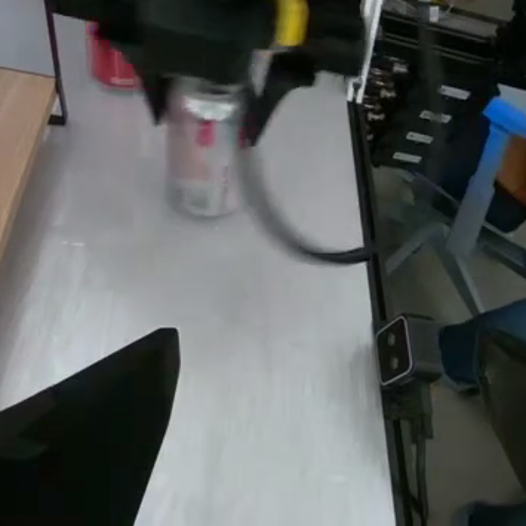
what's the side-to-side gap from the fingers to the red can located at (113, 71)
Just about 16.5 cm left.
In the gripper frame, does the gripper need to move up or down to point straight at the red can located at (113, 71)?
Move the gripper up.
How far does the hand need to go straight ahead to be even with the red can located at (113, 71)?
37.8 cm.
